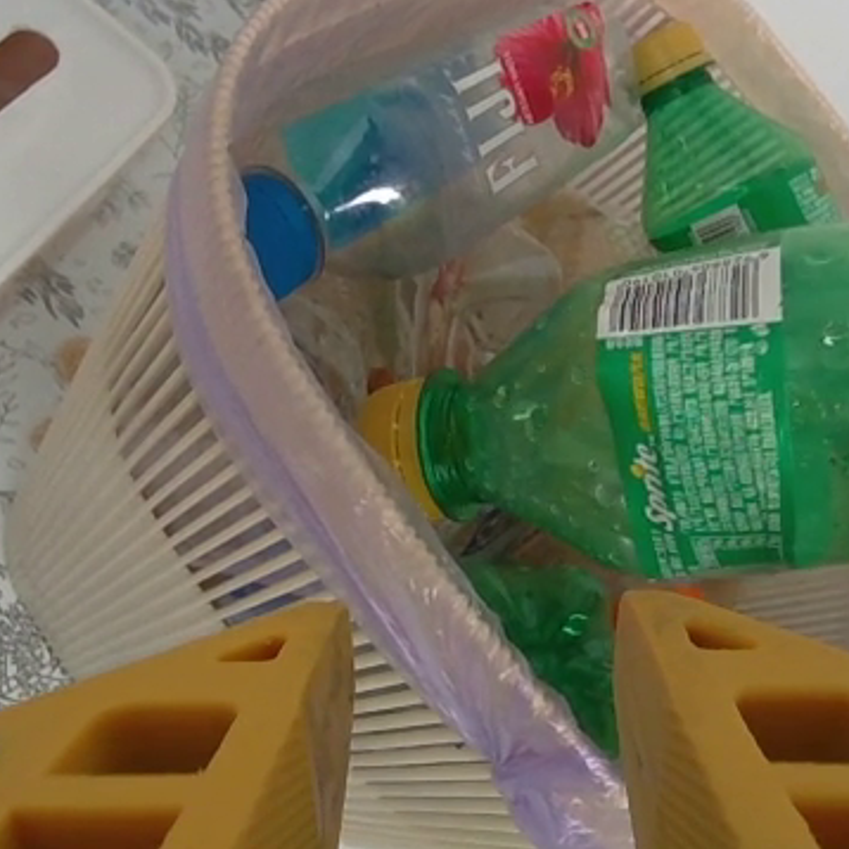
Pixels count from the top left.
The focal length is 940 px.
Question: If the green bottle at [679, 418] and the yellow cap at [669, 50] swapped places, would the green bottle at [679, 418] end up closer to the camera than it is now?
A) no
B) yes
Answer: A)

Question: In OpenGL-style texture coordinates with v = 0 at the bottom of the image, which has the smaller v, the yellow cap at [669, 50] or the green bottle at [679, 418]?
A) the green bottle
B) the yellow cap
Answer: A)

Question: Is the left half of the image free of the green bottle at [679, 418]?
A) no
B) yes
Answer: B)

